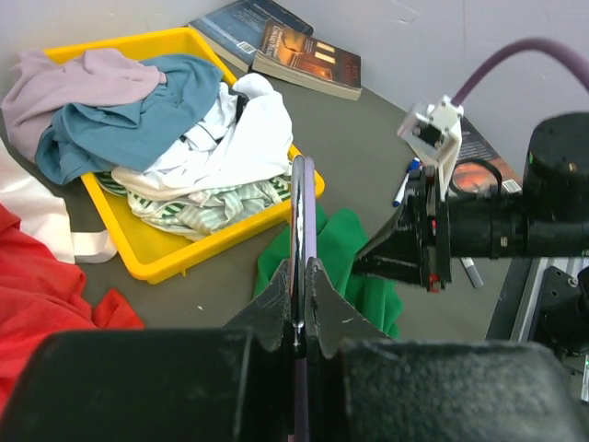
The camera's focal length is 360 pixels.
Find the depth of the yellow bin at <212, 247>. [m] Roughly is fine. ~0.38 meters
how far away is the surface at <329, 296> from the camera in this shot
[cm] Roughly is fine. ~10 centimeters
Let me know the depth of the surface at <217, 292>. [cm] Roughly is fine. ~41 centimeters
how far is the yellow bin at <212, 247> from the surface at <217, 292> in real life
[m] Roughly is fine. ~0.06 meters
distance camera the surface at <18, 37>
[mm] ~462 millimeters
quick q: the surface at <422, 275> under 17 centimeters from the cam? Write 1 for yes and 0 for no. 0
